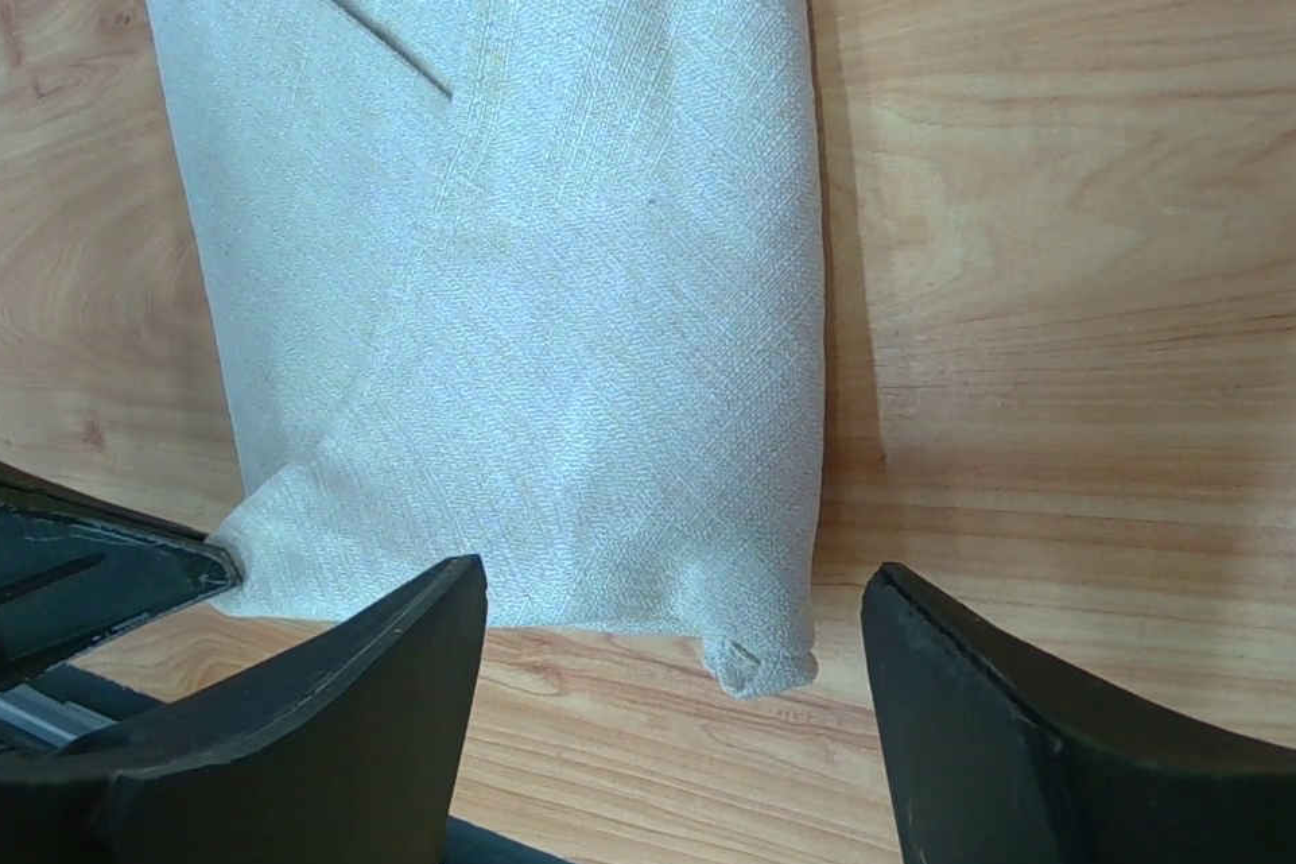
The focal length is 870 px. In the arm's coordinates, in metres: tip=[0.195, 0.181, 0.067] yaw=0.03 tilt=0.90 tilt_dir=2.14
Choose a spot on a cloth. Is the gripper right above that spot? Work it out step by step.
Cloth: pixel (500, 179)
Where the gripper would land: (774, 539)
Gap right in the picture ≈ -0.081 m
Gap up in the picture ≈ 0.082 m
Picture right, in the arm's axes = (cos(yaw), sin(yaw)) = (cos(0.03), sin(0.03)) = (1.000, 0.030)
Picture up, in the arm's axes = (-sin(yaw), cos(yaw)) = (-0.030, 1.000)
Move = gap right · picture right + gap up · picture up = -0.081 · (1.000, 0.030) + 0.082 · (-0.030, 1.000) = (-0.083, 0.080) m
Target = tip + move = (0.195, 0.181) + (-0.083, 0.080) = (0.112, 0.261) m
Length of the move = √((-0.083)² + 0.080²) = 0.115 m
Lined up (within 0.02 m)? 0.115 ≥ 0.02, so no
